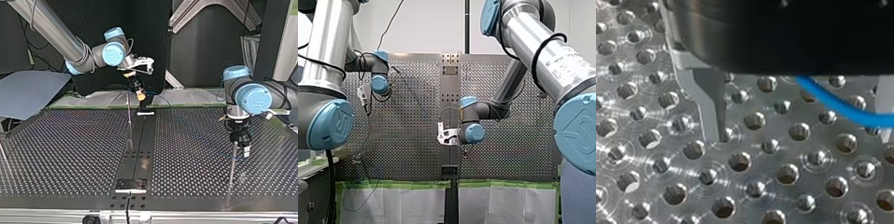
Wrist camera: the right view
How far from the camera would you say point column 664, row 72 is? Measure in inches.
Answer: approx. 8.3 in
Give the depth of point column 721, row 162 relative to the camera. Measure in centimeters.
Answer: approx. 18.5 cm
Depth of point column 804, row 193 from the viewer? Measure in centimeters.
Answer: approx. 17.6 cm
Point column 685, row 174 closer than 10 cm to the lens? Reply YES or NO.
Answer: NO
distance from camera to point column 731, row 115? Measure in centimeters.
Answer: approx. 19.7 cm
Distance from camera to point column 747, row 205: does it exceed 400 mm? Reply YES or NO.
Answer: NO
